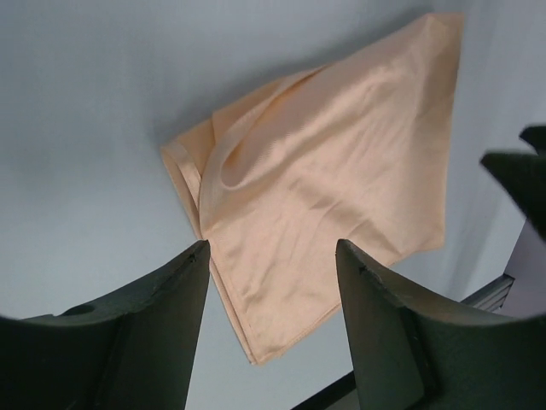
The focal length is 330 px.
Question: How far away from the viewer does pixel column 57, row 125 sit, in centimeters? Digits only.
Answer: 15.2

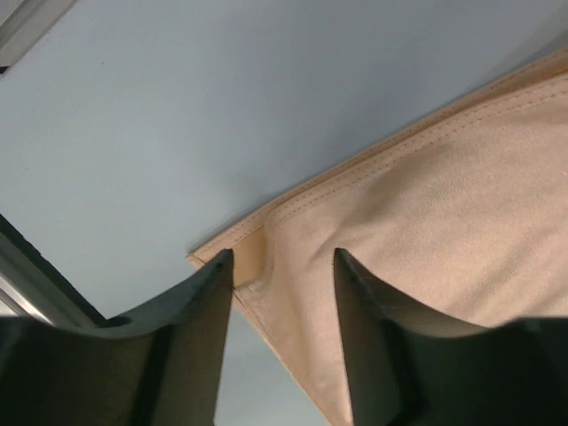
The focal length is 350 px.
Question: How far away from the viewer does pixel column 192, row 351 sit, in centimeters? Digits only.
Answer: 8.3

